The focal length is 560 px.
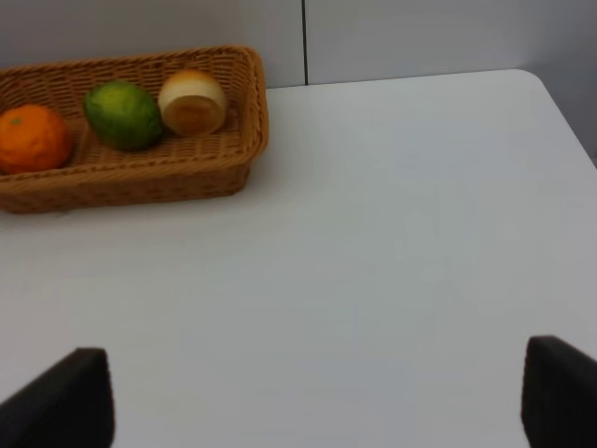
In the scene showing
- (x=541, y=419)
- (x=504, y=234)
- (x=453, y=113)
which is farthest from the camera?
(x=453, y=113)

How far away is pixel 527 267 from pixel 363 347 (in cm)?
15.7

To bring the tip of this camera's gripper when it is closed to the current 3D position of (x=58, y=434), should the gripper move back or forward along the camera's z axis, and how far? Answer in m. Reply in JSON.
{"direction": "back", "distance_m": 0.022}

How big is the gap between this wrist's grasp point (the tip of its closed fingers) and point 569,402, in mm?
48

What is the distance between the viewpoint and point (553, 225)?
495 millimetres

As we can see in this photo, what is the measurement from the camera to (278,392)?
0.400 metres

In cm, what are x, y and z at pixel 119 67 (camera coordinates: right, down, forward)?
(-19.6, -17.7, 62.6)

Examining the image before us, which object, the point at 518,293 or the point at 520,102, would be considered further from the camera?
the point at 520,102

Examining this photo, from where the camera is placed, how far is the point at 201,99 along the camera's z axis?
0.567m

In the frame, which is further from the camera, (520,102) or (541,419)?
(520,102)

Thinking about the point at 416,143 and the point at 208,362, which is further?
the point at 416,143

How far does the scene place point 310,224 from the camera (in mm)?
514

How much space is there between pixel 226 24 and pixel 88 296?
0.328 meters

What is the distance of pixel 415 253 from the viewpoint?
0.482 meters

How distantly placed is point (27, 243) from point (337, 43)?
385 millimetres

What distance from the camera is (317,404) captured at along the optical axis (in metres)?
0.392

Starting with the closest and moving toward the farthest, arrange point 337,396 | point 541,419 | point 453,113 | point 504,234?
point 541,419 < point 337,396 < point 504,234 < point 453,113

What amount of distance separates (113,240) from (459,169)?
1.106 ft

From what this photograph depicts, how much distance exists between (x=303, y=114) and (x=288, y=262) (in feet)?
0.725

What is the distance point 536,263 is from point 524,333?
0.073m

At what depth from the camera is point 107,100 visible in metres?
0.554

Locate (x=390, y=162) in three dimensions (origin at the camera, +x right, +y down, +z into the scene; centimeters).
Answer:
(9.4, -6.6, 56.8)

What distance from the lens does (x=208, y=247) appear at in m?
0.502

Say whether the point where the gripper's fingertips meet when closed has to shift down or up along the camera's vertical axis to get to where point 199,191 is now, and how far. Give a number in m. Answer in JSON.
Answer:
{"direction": "up", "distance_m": 0.065}

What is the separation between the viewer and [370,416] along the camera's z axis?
15.09 inches

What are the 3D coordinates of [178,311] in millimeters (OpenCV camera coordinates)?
(-96, 67, 455)

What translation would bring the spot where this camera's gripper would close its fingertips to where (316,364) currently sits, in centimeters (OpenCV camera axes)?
(1.0, 6.9, 29.3)
